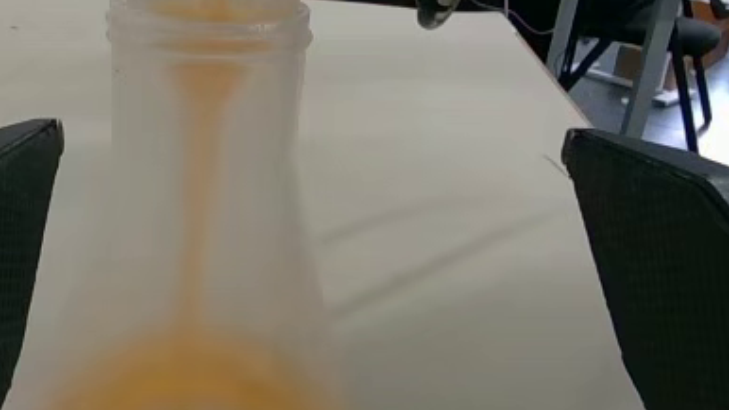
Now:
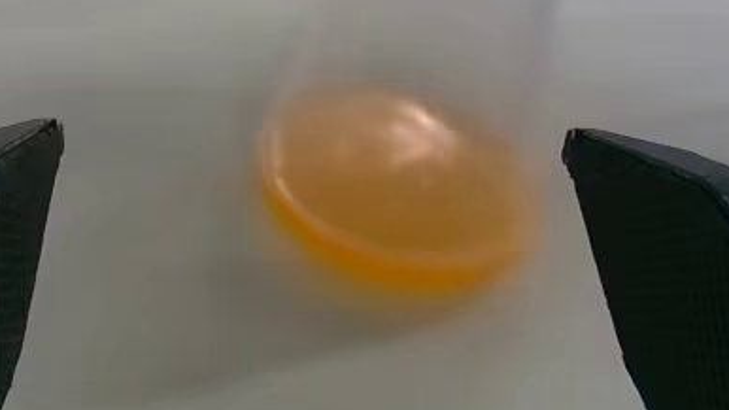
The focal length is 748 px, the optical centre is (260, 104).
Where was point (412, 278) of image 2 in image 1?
out of view
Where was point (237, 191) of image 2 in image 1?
out of view
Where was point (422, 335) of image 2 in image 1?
out of view
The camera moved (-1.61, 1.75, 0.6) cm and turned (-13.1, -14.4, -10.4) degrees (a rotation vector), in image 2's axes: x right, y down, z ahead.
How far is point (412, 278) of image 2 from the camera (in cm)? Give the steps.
Same point in image 1: out of view, so can't triangulate
Depth ≈ 18.2 cm
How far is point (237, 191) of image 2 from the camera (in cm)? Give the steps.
Same point in image 1: out of view, so can't triangulate
Depth ≈ 20.1 cm
